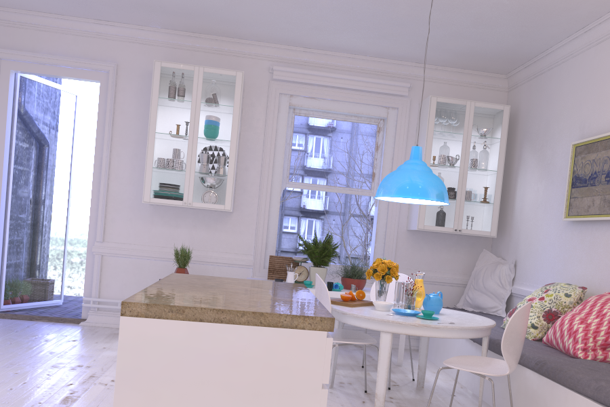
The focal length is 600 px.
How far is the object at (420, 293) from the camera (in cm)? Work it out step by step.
Edges: (417, 271), (419, 309)
Real size ≈ 27.1 cm
Apparent size = √((419 - 417)² + (309 - 271)²) = 38 px
Distance from the camera = focal length · real size / apparent size = 600 · 27.1 / 38 = 427.9 cm
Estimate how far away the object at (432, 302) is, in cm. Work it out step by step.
Edges: (437, 291), (437, 314)
Real size ≈ 15.7 cm
Apparent size = 314 - 291 = 23 px
Distance from the camera = focal length · real size / apparent size = 600 · 15.7 / 23 = 409.6 cm
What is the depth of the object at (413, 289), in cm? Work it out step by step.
Edges: (418, 272), (417, 310)
Real size ≈ 26.4 cm
Apparent size = √((418 - 417)² + (310 - 272)²) = 38 px
Distance from the camera = focal length · real size / apparent size = 600 · 26.4 / 38 = 416.8 cm
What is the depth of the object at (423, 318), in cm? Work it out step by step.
Edges: (416, 316), (439, 317)
Real size ≈ 15.0 cm
Apparent size = √((439 - 416)² + (317 - 316)²) = 23 px
Distance from the camera = focal length · real size / apparent size = 600 · 15.0 / 23 = 391.3 cm
